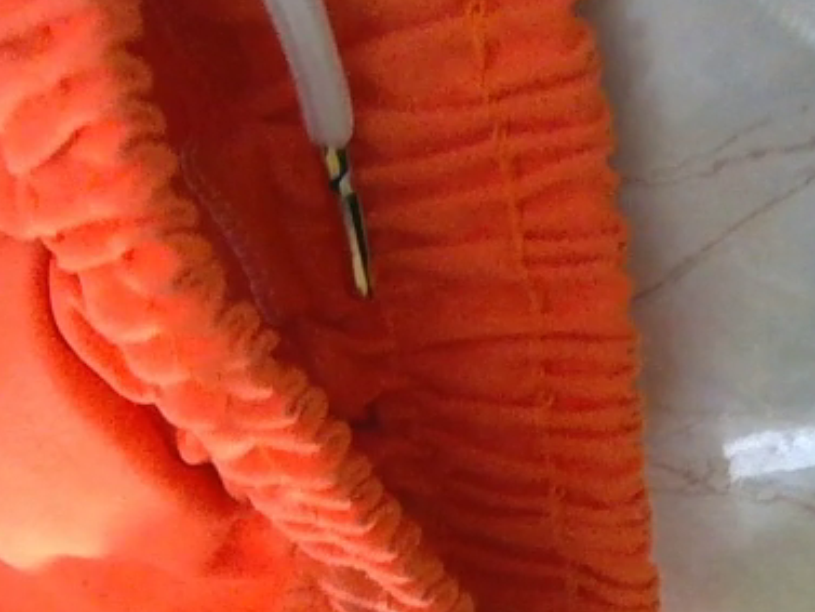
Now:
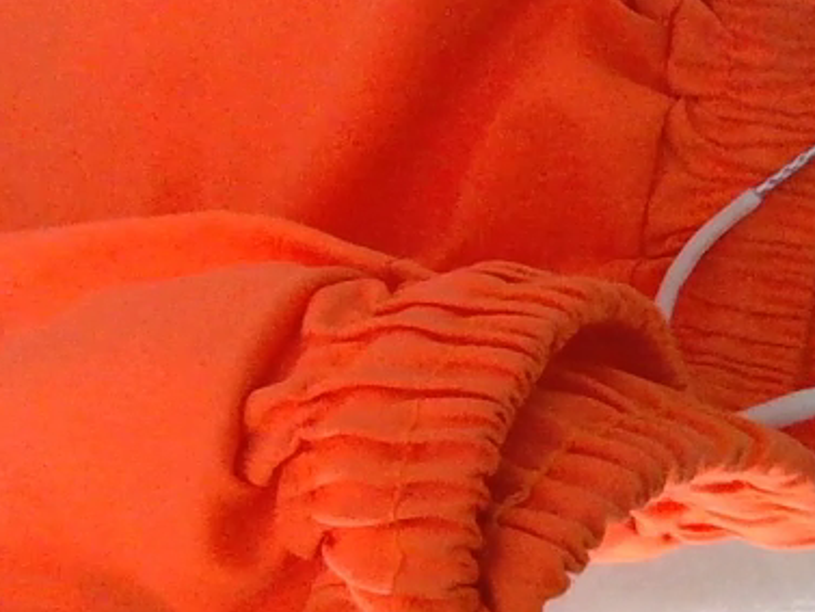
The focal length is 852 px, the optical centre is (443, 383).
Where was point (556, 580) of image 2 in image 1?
moved
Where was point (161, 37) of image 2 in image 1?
out of view
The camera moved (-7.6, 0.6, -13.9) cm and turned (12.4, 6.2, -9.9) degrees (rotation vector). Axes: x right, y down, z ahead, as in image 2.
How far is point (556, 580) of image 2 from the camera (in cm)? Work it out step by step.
Same point in image 1: it moved, so can't triangulate
Estimated depth ≈ 8.9 cm
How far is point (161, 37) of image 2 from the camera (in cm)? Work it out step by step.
Same point in image 1: out of view, so can't triangulate
Estimated depth ≈ 28.6 cm
